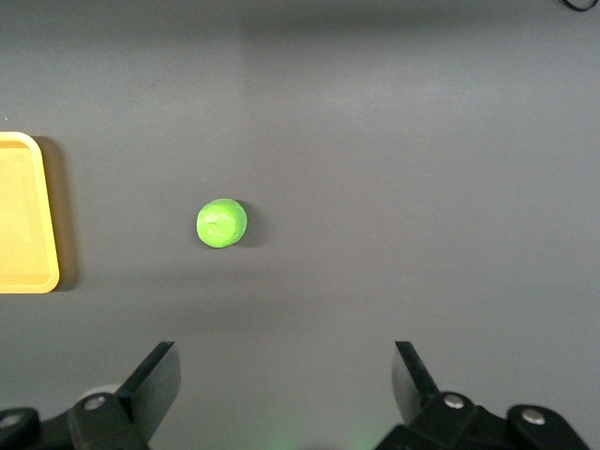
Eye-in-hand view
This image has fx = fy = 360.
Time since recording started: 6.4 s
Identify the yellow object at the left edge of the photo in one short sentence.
It looks like a shallow plastic tray or plate with rounded corners.
width of the apple at (221,222)? Roughly is fine. Reply in plain English.
Maybe 8 centimetres.
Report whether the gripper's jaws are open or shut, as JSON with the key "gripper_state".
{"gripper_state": "open"}
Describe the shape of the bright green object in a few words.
Roundish, like a ball
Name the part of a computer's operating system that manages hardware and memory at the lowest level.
The kernel
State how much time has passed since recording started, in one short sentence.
6.4 seconds have passed since recording started.
